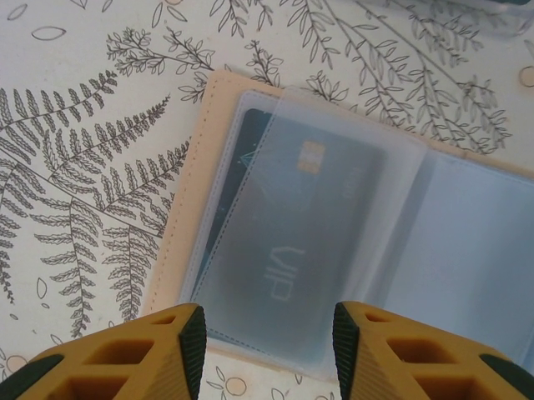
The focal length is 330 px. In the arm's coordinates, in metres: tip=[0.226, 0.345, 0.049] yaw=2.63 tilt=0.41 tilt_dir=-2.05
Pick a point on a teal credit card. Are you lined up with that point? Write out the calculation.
Teal credit card: at (282, 272)
Going straight down, the gripper lands at: (270, 284)
Offset right in the image: about 0.004 m
Offset up in the image: about 0.005 m
Image right, in the arm's axes = (cos(yaw), sin(yaw)) = (cos(2.63), sin(2.63)) = (-0.872, 0.490)
Image up, in the arm's axes = (-sin(yaw), cos(yaw)) = (-0.490, -0.872)
Move = offset right * image right + offset up * image up = 0.004 * (-0.872, 0.490) + 0.005 * (-0.490, -0.872) = (-0.006, -0.002) m
New position = tip + move = (0.226, 0.345) + (-0.006, -0.002) = (0.220, 0.343) m
Length of the move = sqrt((-0.006)^2 + (-0.002)^2) = 0.006 m
Lined up (within 0.02 m)? 0.006 < 0.02, so yes
